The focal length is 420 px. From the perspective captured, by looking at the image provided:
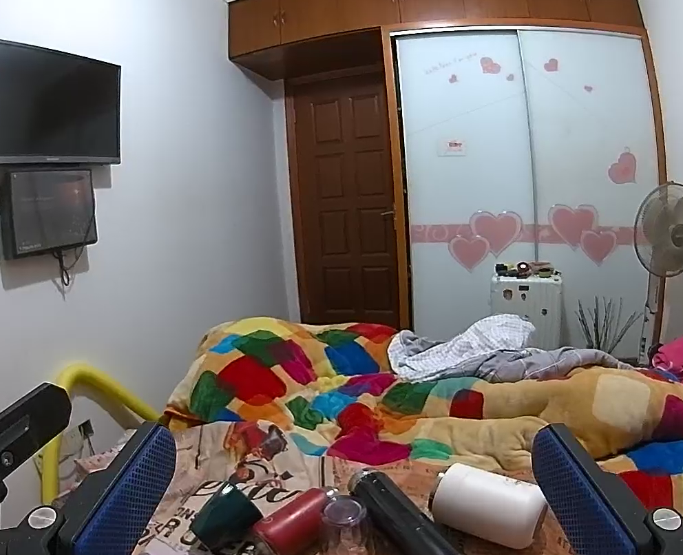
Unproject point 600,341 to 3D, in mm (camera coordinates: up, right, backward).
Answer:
(-328, 1423, -2018)

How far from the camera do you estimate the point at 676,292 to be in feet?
5.735

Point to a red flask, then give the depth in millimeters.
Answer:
(289, 527), 446 millimeters

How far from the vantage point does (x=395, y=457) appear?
0.800 meters

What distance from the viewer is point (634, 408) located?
26.07 inches

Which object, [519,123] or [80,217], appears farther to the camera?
[519,123]

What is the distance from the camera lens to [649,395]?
0.667 m

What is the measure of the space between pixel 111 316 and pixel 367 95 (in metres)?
2.258

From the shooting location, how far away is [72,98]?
1.261 m

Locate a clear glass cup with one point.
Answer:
[346,542]

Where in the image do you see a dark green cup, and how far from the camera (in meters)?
[226,515], 0.473 meters

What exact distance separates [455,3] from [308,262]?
2102 mm

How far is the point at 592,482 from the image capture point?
7.8 centimetres

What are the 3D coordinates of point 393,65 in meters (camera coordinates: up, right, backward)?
(1.197, 0.285, -2.180)

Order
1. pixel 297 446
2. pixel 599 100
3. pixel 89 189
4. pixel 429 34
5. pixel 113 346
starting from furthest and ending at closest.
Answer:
pixel 429 34 > pixel 599 100 > pixel 113 346 > pixel 89 189 > pixel 297 446

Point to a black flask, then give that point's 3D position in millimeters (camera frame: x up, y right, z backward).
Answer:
(408, 529), at (-283, 76, -417)

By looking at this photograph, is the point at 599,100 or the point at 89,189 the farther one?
the point at 599,100

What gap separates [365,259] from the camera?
3.082 meters

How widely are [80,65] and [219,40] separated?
4.209ft

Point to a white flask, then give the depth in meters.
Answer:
(491, 505), 0.420 meters

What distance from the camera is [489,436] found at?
784 millimetres

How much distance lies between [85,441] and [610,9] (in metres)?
3.360
